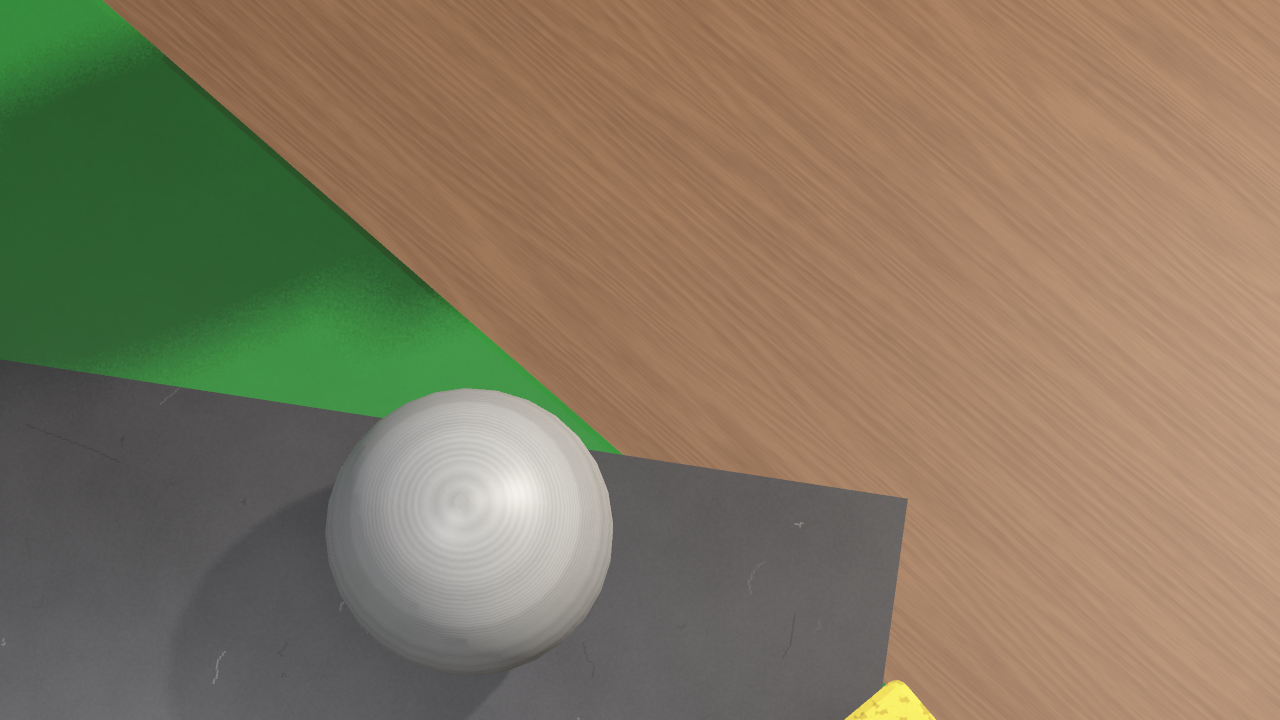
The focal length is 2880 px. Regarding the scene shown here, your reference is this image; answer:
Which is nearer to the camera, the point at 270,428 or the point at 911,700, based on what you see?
the point at 911,700

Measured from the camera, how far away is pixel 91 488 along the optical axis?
70.7cm

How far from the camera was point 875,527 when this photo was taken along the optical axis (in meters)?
0.705

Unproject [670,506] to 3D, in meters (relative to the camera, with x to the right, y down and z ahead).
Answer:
(0.007, 0.036, 0.706)

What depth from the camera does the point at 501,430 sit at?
0.649 m

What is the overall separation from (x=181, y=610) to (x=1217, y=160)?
83.4 centimetres

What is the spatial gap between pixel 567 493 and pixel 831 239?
2.525 ft

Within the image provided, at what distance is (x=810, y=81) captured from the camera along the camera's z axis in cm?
142.6

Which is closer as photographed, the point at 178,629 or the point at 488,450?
the point at 488,450

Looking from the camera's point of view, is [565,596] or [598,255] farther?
[598,255]

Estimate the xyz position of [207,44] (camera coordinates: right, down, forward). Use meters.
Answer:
(-0.214, -0.156, 1.429)

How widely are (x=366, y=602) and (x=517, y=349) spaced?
742 mm

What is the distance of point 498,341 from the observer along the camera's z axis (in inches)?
54.78

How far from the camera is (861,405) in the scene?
4.542 feet

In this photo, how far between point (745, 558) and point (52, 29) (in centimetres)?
22.3

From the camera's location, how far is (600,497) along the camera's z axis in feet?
2.166

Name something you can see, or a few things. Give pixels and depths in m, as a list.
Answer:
- ball [469,532]: 0.637 m

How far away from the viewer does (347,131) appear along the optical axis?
4.652 ft
